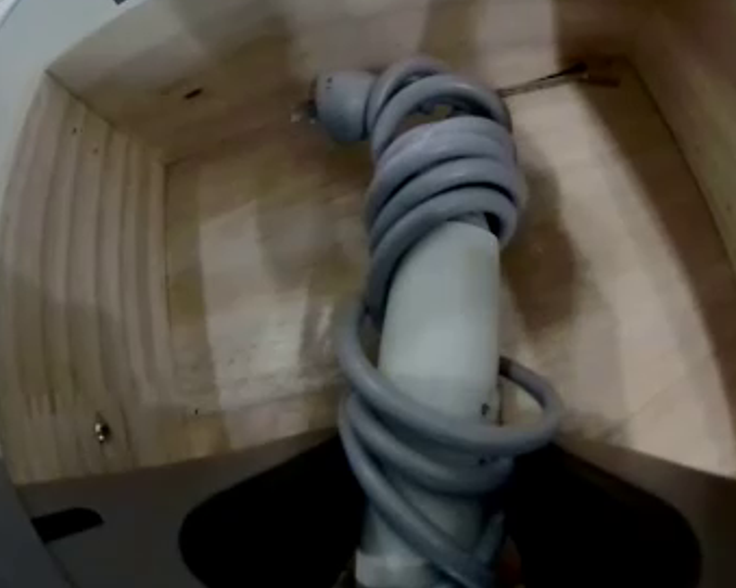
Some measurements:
Prompt: Is there a grey hair dryer in this image? Write 1 for yes and 0 for no.
Response: 1

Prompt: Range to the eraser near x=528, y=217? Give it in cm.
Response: No eraser in view.

Prompt: At what distance from the camera does the point at x=374, y=196 appear? Give it in cm.
Response: 9.5 cm.

